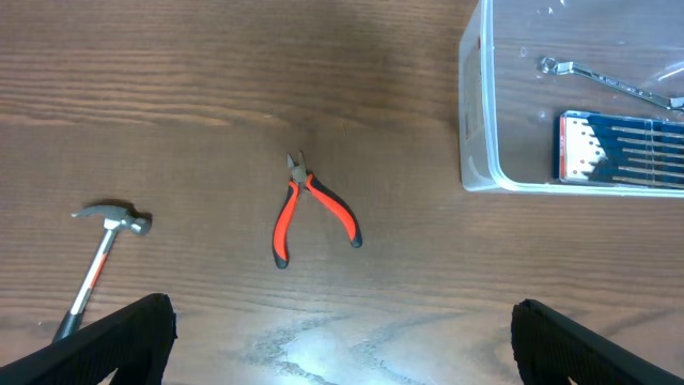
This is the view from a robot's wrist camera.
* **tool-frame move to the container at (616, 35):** 28.9 cm right, 6.1 cm up, 33.2 cm forward
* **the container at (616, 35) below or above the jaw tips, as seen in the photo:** Above
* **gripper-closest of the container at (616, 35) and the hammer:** The hammer
